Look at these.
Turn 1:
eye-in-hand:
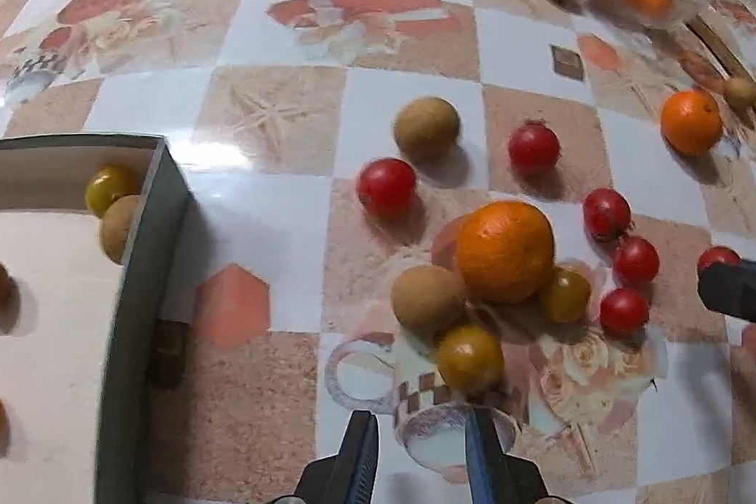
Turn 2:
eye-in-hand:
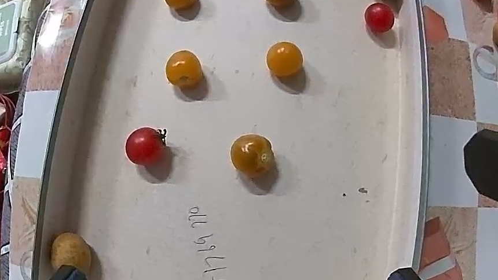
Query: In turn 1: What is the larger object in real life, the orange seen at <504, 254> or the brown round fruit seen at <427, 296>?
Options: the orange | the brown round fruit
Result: the orange
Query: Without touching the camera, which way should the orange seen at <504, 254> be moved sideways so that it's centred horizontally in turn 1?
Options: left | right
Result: left
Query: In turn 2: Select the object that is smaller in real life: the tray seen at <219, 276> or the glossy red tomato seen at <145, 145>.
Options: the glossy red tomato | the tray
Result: the glossy red tomato
